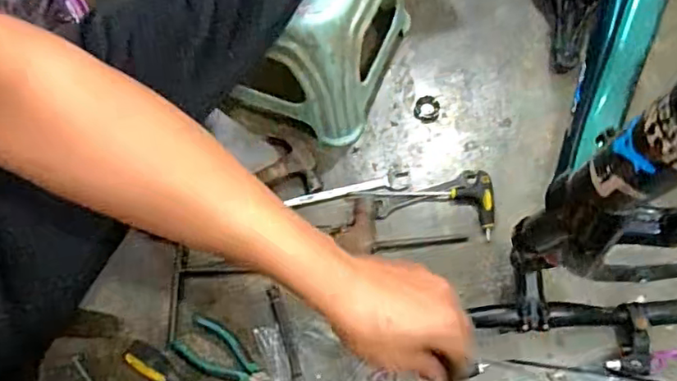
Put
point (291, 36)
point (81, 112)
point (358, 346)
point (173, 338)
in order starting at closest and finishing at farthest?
point (81, 112) → point (358, 346) → point (291, 36) → point (173, 338)

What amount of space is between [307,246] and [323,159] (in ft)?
1.542

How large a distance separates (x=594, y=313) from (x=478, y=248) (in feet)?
0.561

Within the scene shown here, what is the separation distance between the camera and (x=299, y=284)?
0.394 m

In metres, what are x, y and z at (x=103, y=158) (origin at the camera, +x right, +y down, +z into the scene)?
(-0.134, -0.019, 0.348)

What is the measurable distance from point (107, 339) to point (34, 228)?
0.345 meters

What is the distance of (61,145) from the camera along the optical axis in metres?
0.336

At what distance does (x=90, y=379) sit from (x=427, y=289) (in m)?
0.521

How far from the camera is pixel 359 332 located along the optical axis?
15.93 inches

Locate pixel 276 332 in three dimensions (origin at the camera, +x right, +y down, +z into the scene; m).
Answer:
(-0.078, 0.181, 0.764)

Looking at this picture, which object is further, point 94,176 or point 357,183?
point 357,183

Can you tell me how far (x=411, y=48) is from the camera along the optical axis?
92.7cm

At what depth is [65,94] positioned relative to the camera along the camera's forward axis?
1.095 ft

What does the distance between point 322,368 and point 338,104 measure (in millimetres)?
347

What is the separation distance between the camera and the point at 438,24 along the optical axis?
0.965 m

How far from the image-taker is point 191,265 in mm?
815

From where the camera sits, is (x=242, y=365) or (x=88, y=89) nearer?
(x=88, y=89)

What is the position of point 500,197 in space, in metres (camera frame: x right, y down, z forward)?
(0.237, 0.010, 0.819)

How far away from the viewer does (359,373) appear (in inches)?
29.08

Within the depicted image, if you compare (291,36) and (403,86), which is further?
(403,86)

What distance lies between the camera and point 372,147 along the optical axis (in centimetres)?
87.0

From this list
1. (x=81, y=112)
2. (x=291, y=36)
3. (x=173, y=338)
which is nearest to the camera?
(x=81, y=112)

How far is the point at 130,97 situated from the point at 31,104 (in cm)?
5.4
